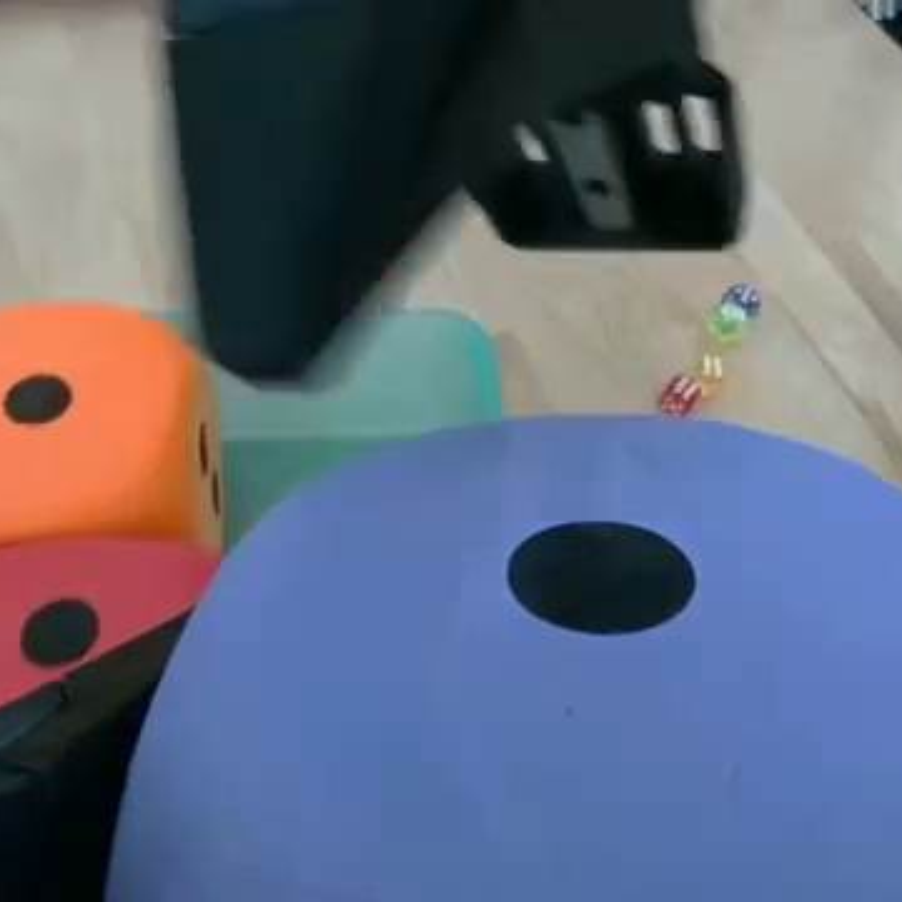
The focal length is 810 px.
Prompt: Toward the red die at <36, 605> in the image: is the orange die at <46, 434> moved up or down?
A) down B) up
Response: A) down

Prompt: Would moving the red die at <36, 605> left or right bring it to the horizontal centre of the image?
A) right B) left
Response: A) right

Prompt: Quick one: is the orange die at <46, 434> right or left of the gripper in the frame?
A) left B) right
Response: A) left

Prompt: Does a 3 cm forward stroke of the gripper leave the fingertips short of the red die at <36, 605>?
A) No B) Yes
Response: B) Yes

